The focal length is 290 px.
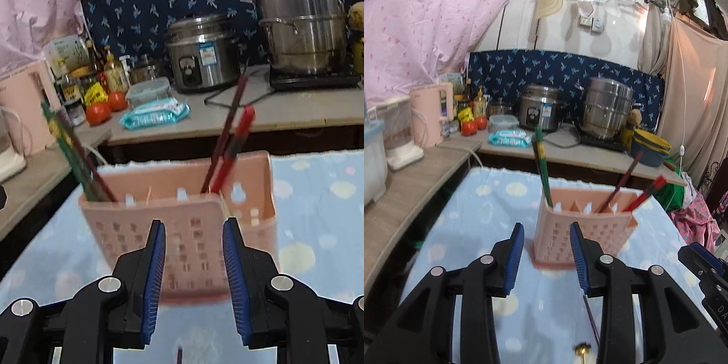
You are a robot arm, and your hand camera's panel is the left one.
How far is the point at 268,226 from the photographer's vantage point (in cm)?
25.4

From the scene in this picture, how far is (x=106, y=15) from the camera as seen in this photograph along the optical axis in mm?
1160

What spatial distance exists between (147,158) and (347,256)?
0.63m

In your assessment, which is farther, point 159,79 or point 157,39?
point 157,39

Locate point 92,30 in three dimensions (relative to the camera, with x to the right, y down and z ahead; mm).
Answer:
(-447, -731, 1227)

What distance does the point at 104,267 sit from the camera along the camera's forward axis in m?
0.38

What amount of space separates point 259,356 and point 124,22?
52.44 inches

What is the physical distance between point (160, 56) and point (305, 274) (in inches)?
47.32

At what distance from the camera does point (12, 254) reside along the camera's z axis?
0.50 metres

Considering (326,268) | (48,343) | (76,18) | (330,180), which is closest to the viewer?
(48,343)

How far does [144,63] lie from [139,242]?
1.04m

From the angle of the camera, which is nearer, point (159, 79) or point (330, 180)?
point (330, 180)

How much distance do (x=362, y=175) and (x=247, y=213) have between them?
265 mm

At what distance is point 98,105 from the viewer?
915 mm

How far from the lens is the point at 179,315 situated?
0.30m

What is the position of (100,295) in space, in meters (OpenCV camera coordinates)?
(-0.023, 0.032, 0.075)

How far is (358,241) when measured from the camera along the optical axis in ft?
1.04

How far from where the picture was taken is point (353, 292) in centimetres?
26.0

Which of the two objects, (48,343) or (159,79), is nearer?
(48,343)

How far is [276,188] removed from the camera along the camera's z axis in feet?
1.50

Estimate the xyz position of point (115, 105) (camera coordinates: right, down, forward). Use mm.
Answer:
(-238, -266, 982)

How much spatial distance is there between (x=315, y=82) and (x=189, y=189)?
0.64 metres

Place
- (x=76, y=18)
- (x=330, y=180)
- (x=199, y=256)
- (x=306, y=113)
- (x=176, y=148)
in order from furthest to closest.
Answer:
(x=76, y=18) > (x=176, y=148) > (x=306, y=113) > (x=330, y=180) > (x=199, y=256)
